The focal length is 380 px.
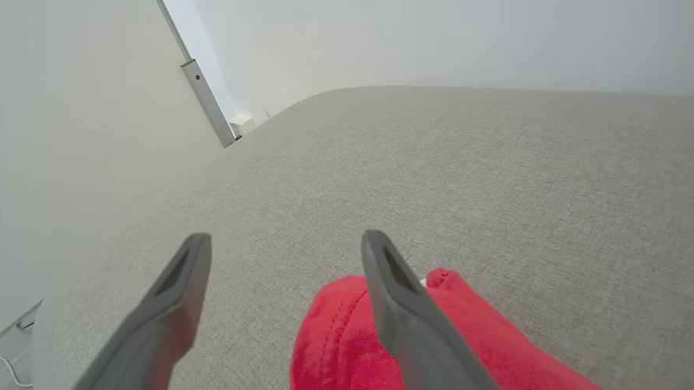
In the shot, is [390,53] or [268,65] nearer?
[390,53]

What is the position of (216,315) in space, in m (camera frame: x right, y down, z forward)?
(-0.076, 0.070, 0.210)

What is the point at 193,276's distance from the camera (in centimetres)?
8.4

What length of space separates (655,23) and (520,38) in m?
0.123

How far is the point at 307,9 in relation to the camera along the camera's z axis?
640 millimetres

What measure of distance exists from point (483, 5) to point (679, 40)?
0.619 ft

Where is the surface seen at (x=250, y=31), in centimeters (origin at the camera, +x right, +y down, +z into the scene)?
(-18.8, -31.6, 76.0)

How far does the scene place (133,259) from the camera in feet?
1.038

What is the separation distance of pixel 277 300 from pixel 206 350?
4.7 centimetres

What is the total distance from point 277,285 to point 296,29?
0.572 m

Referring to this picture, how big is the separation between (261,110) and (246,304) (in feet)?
2.378

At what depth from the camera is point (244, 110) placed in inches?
36.39

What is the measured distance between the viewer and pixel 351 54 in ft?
2.096

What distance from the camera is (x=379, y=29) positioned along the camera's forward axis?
58.2 centimetres

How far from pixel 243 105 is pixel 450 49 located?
533 mm

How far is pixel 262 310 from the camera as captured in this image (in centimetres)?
20.4

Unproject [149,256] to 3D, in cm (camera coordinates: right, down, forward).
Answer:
(-16.9, 5.2, 30.9)

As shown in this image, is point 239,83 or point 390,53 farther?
point 239,83

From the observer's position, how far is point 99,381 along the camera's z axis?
0.057 metres

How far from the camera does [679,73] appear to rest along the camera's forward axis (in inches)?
15.49
